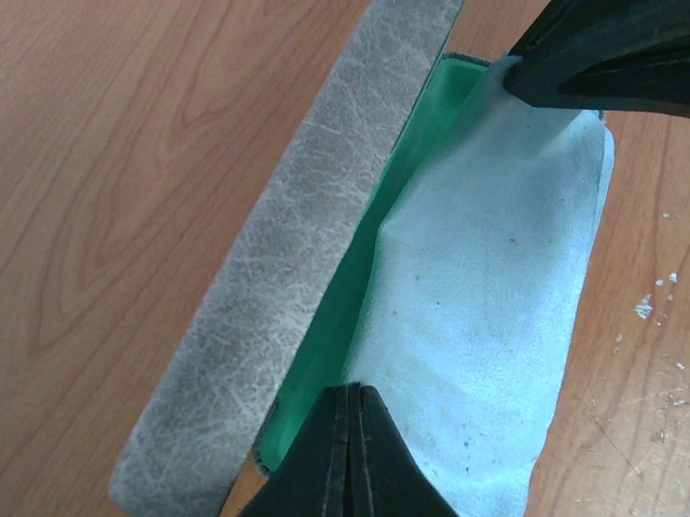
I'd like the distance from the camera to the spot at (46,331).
0.149 m.

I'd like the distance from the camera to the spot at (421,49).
0.082 m.

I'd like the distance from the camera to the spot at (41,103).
0.180 m.

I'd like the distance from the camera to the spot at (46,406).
0.141 m.

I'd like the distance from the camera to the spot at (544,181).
0.133 m.

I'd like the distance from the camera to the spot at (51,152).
0.172 m.

